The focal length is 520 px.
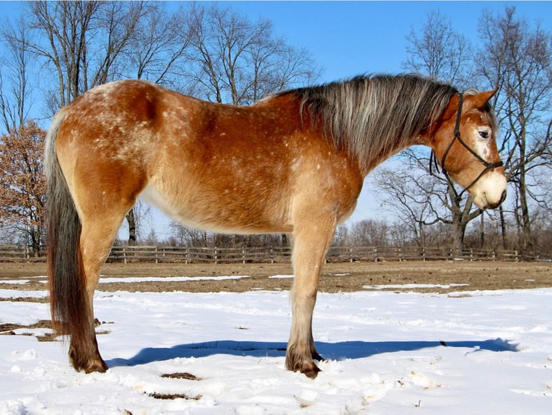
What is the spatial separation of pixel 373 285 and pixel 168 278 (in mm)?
7338

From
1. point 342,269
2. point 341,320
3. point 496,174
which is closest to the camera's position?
point 496,174

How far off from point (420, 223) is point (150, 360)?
1315 inches

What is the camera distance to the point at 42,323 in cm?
651

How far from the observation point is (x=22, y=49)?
27412mm

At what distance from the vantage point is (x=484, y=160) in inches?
191

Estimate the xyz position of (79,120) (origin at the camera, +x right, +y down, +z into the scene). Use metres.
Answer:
(-1.60, -0.70, 4.18)

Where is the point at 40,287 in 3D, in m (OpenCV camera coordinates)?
(-6.27, 2.12, 13.71)

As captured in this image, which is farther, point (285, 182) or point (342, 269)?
point (342, 269)

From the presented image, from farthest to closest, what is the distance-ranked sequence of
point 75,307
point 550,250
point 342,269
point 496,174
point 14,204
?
point 550,250 > point 14,204 > point 342,269 > point 496,174 > point 75,307

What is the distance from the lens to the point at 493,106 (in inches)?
205

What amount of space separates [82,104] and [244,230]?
1.72 metres

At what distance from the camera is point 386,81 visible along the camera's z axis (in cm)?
507

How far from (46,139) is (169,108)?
1.08 metres

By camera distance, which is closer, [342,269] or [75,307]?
[75,307]

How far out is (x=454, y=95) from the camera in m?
5.11

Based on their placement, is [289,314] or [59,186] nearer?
[59,186]

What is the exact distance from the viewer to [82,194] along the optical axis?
4.05 metres

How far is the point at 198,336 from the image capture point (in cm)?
593

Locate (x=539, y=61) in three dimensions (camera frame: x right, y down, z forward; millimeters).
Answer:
(16902, -9332, 33137)

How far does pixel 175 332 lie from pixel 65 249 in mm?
2290

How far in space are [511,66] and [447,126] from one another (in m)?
32.7

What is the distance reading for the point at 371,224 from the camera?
66071 mm
